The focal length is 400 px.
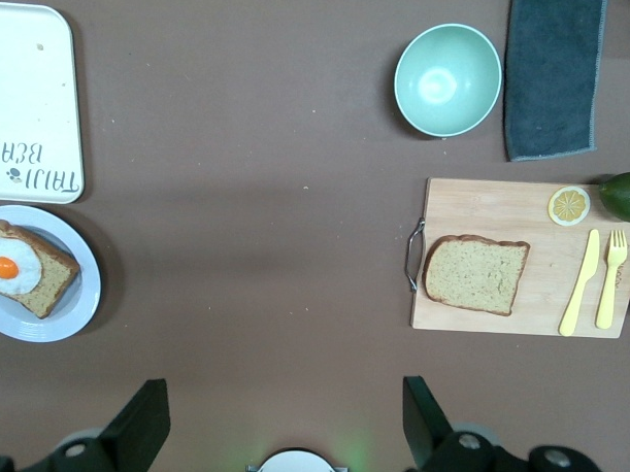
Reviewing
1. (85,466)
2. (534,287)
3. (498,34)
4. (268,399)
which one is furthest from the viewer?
(268,399)

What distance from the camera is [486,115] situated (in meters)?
0.508

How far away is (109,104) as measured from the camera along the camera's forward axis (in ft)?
1.836

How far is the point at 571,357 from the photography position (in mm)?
646

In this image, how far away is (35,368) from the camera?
0.672 m

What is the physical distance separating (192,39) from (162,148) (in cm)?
15.5

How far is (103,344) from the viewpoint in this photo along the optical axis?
2.158ft

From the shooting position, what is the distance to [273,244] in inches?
23.90

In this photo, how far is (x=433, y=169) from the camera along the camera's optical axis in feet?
1.889

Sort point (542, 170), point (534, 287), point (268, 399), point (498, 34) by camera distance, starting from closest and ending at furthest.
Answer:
point (498, 34) < point (542, 170) < point (534, 287) < point (268, 399)

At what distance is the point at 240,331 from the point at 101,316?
0.753 feet

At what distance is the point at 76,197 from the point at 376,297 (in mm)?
479

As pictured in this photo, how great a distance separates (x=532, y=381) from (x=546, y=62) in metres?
0.495

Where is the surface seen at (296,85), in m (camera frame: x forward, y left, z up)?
(0.548, 0.026, 0.208)

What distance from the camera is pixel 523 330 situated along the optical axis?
62.9 cm

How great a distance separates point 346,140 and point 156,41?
0.959 ft

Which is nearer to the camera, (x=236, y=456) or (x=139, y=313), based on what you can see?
(x=139, y=313)

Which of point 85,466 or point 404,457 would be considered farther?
point 404,457

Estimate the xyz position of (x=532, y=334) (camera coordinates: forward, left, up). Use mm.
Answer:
(631, -346, -157)

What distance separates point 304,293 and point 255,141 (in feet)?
0.792

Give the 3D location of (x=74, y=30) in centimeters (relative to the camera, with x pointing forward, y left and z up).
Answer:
(53.6, 32.6, 27.9)

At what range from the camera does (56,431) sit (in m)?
0.701

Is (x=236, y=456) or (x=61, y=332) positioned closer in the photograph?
(x=61, y=332)
